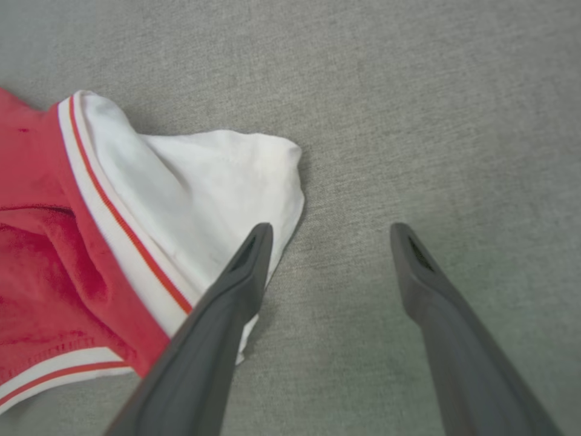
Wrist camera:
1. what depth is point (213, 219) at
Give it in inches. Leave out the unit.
5.4
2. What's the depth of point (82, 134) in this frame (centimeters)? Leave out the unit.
14.2
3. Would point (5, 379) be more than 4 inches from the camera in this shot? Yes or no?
Yes
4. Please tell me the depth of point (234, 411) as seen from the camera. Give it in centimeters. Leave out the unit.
13.8
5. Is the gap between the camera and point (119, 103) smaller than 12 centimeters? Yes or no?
No
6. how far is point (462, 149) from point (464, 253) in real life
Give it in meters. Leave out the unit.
0.044
